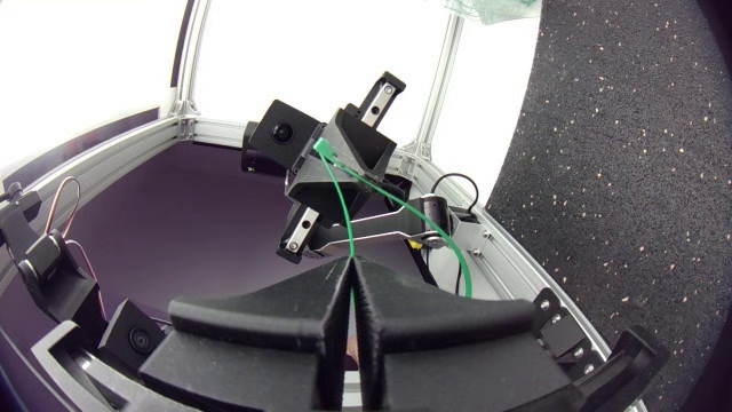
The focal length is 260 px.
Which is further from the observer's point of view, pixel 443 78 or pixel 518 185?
pixel 443 78

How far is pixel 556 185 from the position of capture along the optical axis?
0.300 m

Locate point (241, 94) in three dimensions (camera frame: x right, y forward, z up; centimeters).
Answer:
(-33.4, 67.6, 29.0)

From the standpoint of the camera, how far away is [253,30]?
0.604m

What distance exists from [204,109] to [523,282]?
0.883m

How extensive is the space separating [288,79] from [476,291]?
0.715 meters

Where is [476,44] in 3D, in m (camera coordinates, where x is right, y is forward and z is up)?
(0.317, 0.548, 0.391)

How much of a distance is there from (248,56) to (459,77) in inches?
23.69

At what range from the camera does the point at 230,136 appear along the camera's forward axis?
2.225 feet

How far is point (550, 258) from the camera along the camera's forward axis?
29.0 centimetres

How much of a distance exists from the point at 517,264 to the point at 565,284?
0.296ft

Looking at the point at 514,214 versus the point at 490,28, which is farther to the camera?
the point at 490,28

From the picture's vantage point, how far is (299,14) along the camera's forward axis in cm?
60.5

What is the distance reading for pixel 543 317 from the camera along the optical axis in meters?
0.240

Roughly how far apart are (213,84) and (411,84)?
59.9 cm

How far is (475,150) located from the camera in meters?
0.542

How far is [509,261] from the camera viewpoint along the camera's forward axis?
350mm

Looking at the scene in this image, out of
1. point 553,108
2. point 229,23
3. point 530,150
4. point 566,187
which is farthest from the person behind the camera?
point 229,23

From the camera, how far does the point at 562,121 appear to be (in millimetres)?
293

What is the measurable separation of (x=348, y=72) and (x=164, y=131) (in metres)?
0.545

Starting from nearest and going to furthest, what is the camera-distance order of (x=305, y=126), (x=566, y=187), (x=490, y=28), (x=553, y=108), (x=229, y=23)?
1. (x=305, y=126)
2. (x=566, y=187)
3. (x=553, y=108)
4. (x=490, y=28)
5. (x=229, y=23)

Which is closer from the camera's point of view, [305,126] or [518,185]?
[305,126]

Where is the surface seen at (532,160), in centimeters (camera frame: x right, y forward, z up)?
(29.1, 35.5, 5.3)
